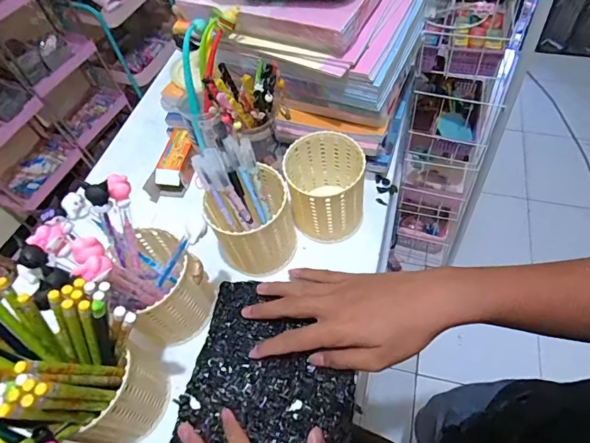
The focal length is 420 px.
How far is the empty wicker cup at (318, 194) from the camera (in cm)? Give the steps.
Edge pixels: (324, 131), (324, 243)
Real size: about 12.5 cm
Apparent size = 243 - 131 = 112 px
Depth = focal length * real size / apparent size = 420 * 12.5 / 112 = 46.9 cm
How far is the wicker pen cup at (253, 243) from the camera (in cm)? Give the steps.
Edge pixels: (258, 165), (296, 250)
Real size: about 9.9 cm
Apparent size = sqrt((296 - 258)^2 + (250 - 165)^2) = 93 px
Depth = focal length * real size / apparent size = 420 * 9.9 / 93 = 44.7 cm
